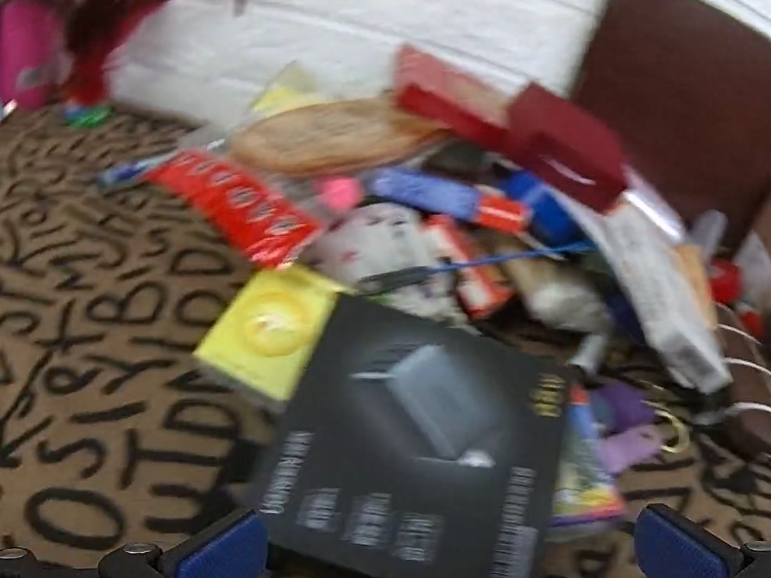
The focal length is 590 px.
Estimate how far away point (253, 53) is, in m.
0.460
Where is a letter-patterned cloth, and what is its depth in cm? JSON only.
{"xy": [38, 311], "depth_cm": 25.0}
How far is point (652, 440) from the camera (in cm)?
33.0
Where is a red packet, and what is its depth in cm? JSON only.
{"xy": [242, 209], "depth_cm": 26.3}
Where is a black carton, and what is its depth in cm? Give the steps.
Position in the image: (422, 444)
Edge pixels: (282, 411), (555, 498)
Span in pixels = √((555 − 282)² + (498 − 411)²) = 287 px
True span ≈ 9.8 cm
Depth = focal length × true span / span in pixels = 590 × 9.8 / 287 = 20.1 cm
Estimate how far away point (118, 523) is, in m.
0.191
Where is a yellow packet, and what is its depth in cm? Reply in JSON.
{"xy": [273, 331], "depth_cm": 25.9}
